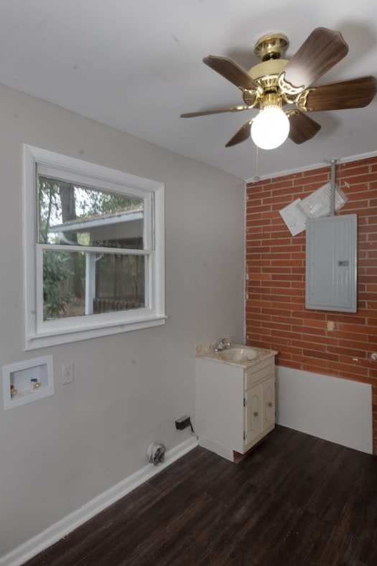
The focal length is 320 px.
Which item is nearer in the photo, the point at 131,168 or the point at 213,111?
the point at 213,111

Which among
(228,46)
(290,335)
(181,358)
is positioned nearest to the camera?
(228,46)

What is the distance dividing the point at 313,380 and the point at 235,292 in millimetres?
1097

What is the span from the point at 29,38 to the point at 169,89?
693 mm

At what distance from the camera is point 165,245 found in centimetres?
254

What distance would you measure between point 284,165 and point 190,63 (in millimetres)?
1786

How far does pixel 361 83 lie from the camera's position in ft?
4.17

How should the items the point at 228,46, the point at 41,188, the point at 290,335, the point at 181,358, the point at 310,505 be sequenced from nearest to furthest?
the point at 228,46, the point at 41,188, the point at 310,505, the point at 181,358, the point at 290,335

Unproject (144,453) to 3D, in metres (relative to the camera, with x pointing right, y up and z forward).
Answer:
(-0.34, -1.28, 2.43)

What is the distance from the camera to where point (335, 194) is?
2877mm

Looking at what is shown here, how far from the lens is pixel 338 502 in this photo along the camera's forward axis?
7.43 feet

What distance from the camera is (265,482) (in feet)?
8.03

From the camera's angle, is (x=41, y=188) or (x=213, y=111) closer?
(x=213, y=111)

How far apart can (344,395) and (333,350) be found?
15.3 inches

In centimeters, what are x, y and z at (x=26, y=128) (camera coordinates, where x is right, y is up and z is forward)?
(-90, 86, 167)

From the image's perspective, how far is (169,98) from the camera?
1743 millimetres

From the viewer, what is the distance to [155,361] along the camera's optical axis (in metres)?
2.50

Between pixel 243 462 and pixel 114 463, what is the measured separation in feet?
3.58

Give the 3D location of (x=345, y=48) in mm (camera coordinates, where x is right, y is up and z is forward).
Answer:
(527, 792, 1053)

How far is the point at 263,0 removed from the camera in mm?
1100

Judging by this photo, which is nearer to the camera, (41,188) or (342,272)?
(41,188)

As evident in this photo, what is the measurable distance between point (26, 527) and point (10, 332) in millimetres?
1089

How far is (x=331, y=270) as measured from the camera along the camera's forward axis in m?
2.88
